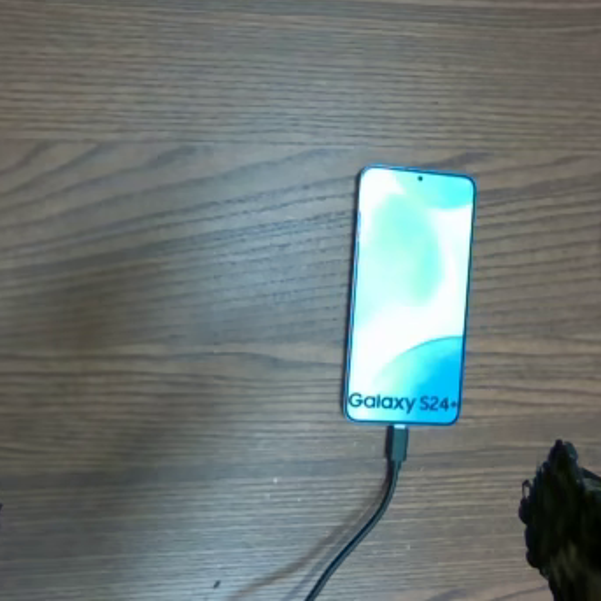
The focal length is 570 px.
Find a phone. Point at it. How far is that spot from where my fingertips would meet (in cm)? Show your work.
Where the fingertips would meet: at (265, 488), depth ≈ 9.5 cm
Phone: at (416, 204), depth ≈ 35.2 cm
Ahead = object depth − fingertip depth = 35.2 − 9.5 = 25.7 cm
Right of the fingertips ≈ 9.0 cm
Down from the fingertips ≈ -8.5 cm
Total distance = √(ahead² + right² + down²) = √(25.7² + 9.0² + (-8.5)²) = 28.5 cm
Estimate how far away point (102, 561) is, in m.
0.334
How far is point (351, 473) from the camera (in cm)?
35.6
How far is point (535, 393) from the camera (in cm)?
37.4
